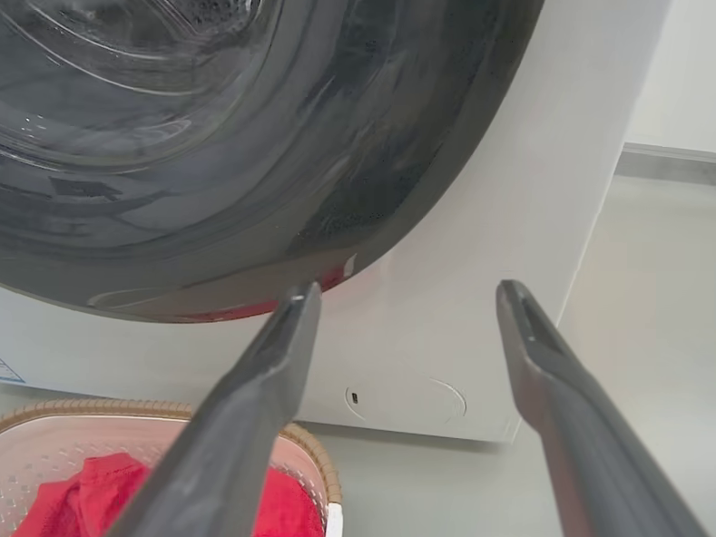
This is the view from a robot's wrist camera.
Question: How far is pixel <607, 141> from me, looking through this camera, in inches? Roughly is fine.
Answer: About 9in.

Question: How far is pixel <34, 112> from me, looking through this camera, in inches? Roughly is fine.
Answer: About 12in.

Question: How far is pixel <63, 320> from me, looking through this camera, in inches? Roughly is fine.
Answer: About 17in.

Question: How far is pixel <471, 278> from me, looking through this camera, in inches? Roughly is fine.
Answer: About 12in.

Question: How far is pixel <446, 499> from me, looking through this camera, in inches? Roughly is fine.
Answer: About 17in.

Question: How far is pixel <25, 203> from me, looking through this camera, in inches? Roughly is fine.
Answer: About 12in.

